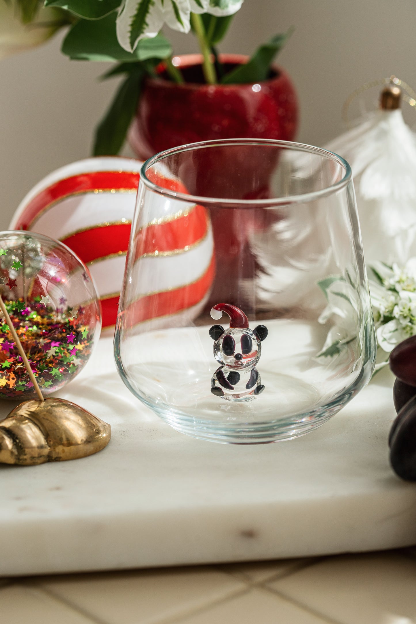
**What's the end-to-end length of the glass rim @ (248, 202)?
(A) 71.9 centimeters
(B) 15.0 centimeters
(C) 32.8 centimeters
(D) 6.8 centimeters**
D

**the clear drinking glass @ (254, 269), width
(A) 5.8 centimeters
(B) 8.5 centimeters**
B

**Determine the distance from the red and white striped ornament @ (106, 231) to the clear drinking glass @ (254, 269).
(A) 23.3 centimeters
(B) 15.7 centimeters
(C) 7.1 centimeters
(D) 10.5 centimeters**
D

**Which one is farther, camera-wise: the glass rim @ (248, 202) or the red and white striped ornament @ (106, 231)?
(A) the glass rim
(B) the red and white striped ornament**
B

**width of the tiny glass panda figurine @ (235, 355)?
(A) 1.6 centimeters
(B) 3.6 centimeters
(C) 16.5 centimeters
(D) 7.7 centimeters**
A

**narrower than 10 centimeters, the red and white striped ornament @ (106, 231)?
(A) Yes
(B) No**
A

